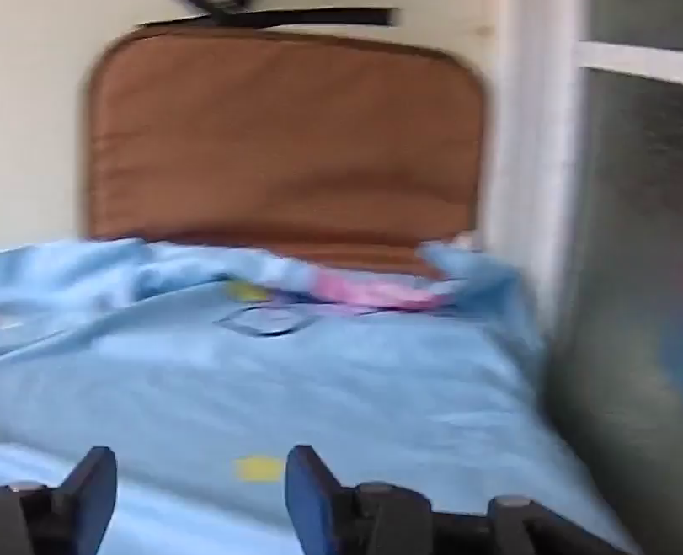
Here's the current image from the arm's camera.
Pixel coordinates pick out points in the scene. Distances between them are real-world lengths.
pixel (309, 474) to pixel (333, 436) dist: 9.5 inches
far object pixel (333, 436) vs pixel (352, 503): pixel (333, 436)
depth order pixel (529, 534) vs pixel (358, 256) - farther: pixel (358, 256)
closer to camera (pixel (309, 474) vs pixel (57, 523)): pixel (57, 523)
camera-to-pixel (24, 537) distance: 2.7 inches
